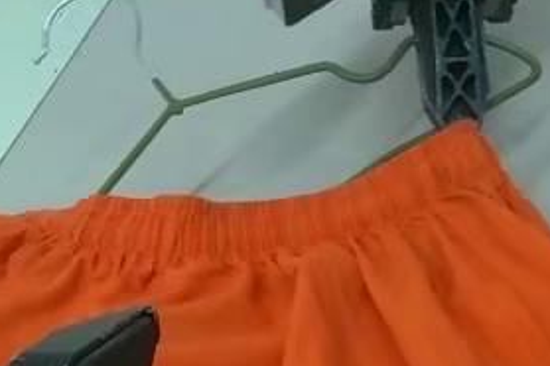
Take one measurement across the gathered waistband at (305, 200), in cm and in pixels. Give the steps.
Physical span ≈ 18.4 cm
Endpoints: (77, 247), (498, 161)
Apparent span = √((498 − 77)² + (247 − 161)²) = 430 px
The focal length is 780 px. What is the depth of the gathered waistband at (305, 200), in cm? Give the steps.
Depth = focal length × physical span ÷ apparent span = 780 × 18.4 ÷ 430 = 33.4 cm
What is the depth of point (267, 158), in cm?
39.6
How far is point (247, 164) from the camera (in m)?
0.396
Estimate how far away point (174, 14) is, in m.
0.523
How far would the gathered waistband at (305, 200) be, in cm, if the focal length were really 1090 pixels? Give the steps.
Depth = focal length × physical span ÷ apparent span = 1090 × 18.4 ÷ 430 = 46.6 cm
